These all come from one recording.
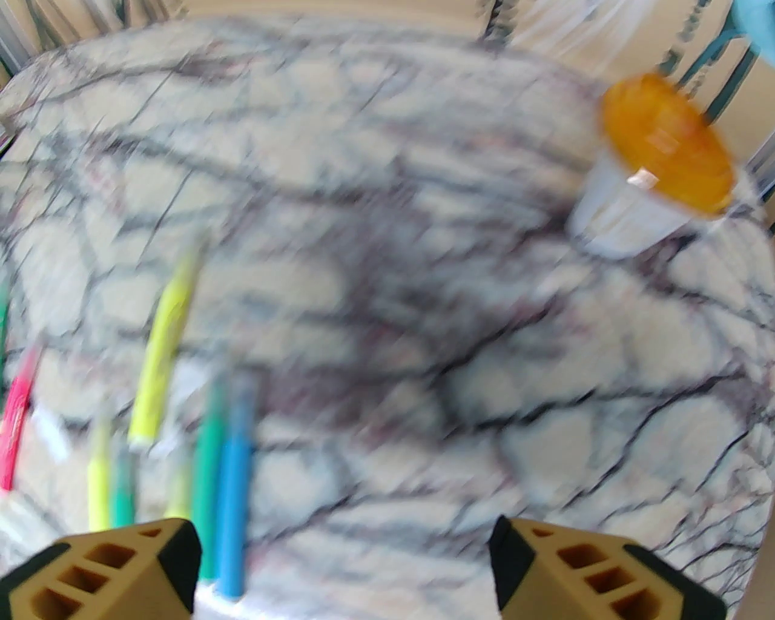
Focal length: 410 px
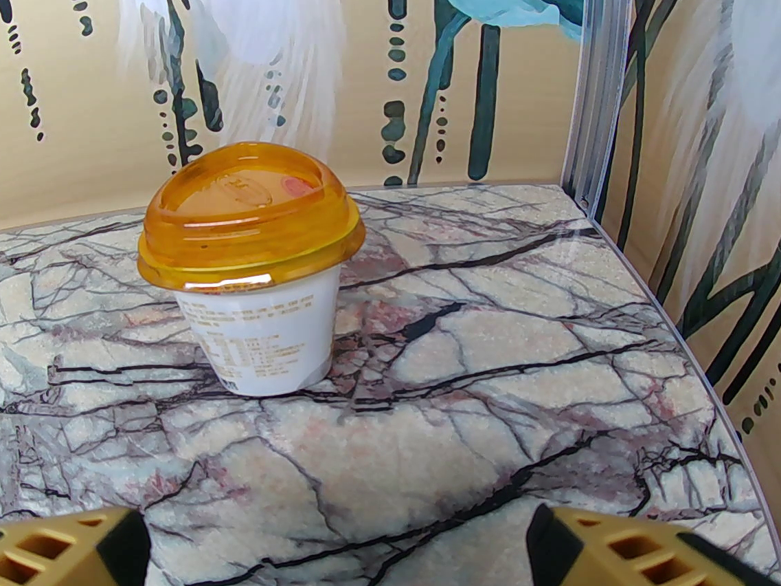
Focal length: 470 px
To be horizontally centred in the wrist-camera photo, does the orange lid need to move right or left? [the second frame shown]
right
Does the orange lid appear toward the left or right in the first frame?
right
